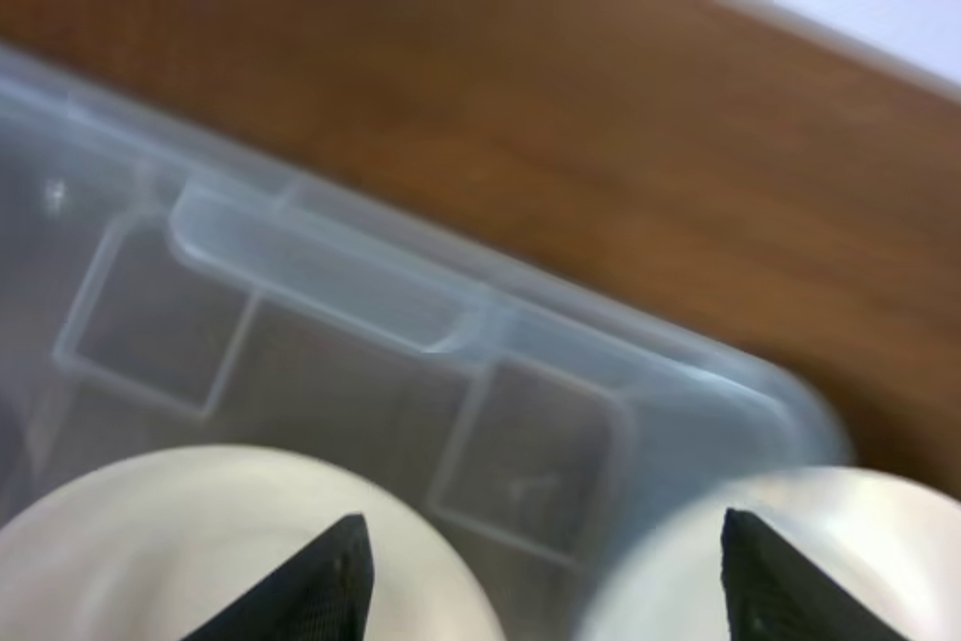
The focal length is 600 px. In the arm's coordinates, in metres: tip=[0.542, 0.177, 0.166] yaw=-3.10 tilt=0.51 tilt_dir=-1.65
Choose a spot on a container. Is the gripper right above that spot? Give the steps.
Container: at (201, 302)
Spot straight below the gripper: (508, 436)
Gap right in the picture: about -0.137 m
Gap up in the picture: about 0.058 m
Picture right, in the arm's axes = (cos(yaw), sin(yaw)) = (cos(-3.10), sin(-3.10)) = (-0.999, -0.042)
Picture up, in the arm's axes = (-sin(yaw), cos(yaw)) = (0.042, -0.999)
Move = gap right * picture right + gap up * picture up = -0.137 * (-0.999, -0.042) + 0.058 * (0.042, -0.999) = (0.139, -0.052) m
Target = tip + move = (0.542, 0.177) + (0.139, -0.052) = (0.681, 0.125) m
Length of the move = sqrt(0.139^2 + (-0.052)^2) = 0.148 m
Lined up (within 0.02 m)? 0.148 >= 0.02, so no
